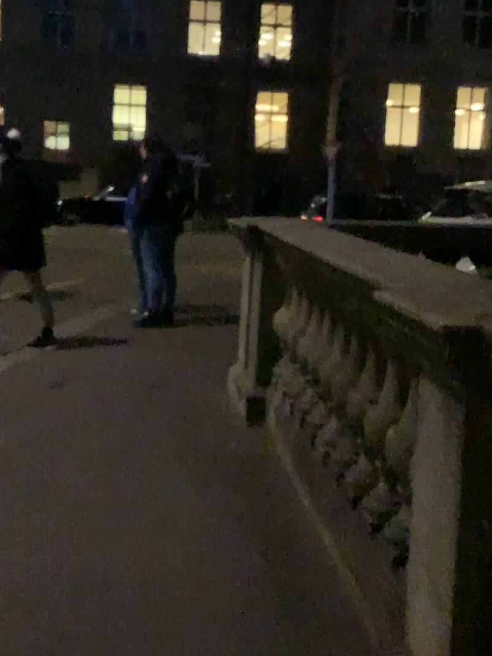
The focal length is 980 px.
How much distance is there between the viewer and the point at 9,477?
4170 millimetres

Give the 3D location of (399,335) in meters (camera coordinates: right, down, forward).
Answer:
(0.39, 0.02, 2.52)

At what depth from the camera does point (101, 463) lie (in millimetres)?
4408

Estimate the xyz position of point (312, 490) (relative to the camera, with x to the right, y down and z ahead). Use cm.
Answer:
(26, 65, 395)

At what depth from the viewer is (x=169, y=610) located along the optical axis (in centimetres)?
298

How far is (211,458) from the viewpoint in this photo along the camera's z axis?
4568 millimetres

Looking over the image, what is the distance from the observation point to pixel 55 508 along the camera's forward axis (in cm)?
381

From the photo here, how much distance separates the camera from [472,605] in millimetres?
2094

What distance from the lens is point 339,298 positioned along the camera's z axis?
366 cm

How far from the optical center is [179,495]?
403cm

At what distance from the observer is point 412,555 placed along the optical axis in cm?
221

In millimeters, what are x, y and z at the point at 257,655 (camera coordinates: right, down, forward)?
(30, 903, 2739)
